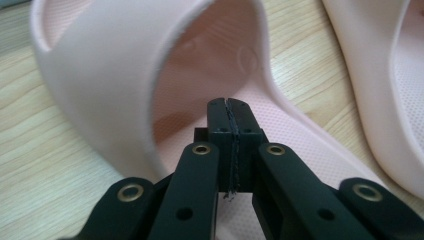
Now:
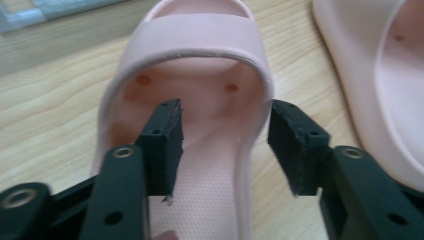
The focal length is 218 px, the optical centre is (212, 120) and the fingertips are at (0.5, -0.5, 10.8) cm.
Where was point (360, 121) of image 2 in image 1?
[368, 119]
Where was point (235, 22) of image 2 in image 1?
out of view
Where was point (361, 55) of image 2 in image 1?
[374, 35]
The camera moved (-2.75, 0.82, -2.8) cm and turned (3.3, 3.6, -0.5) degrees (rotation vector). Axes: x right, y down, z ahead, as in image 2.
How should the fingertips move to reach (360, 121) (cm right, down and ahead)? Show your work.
Same point in image 1: (368, 119)
Lens distortion: small
Corrected for the turn = (368, 119) rotated by (-3.3, -3.6, 0.5) degrees = (348, 133)
Disparity in x = 348 - 360 = -12 px
Pixels from centre = 348 - 212 = 136 px
Depth = (focal length * move right - pixels from centre * move ahead) / disparity = (218 * (-2.75) - 136 * (-2.8)) / (-12) = (-599.5 - (-380.8)) / (-12) = -218.7 / (-12) = 18.2 cm
Right of the camera = (x - centre x) * depth / focal length = (360 - 212) * 18.2 / 218 = 12.4 cm
Down from the camera = (y - centre y) * depth / focal length = (121 - 120) * 18.2 / 218 = 0.1 cm
Offset = (right, down, depth) - fingertips = (12.4, 0.1, 18.2) - (0.5, -0.5, 10.8) = (11.9, 0.6, 7.4) cm
Would closing now pinch that exact spot? no
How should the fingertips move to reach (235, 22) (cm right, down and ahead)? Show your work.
Same point in image 1: out of view, so can't triangulate
Depth by eye ≈ 10.1 cm
Right of the camera = (x - centre x) * depth / focal length = (235 - 212) * 10.1 / 218 = 1.1 cm
Down from the camera = (y - centre y) * depth / focal length = (22 - 120) * 10.1 / 218 = -4.5 cm
Offset = (right, down, depth) - fingertips = (1.1, -4.5, 10.1) - (0.5, -0.5, 10.8) = (0.6, -4.0, -0.7) cm
Would closing now pinch that exact spot? no
